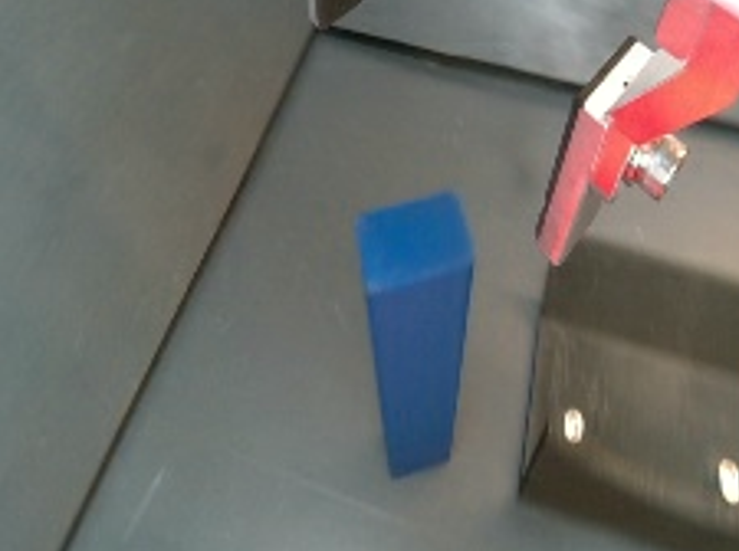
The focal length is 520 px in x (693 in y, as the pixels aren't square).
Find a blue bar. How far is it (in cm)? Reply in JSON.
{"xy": [418, 257], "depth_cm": 14.8}
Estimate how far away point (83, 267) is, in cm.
27.3
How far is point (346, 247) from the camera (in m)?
0.33
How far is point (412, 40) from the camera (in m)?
0.41
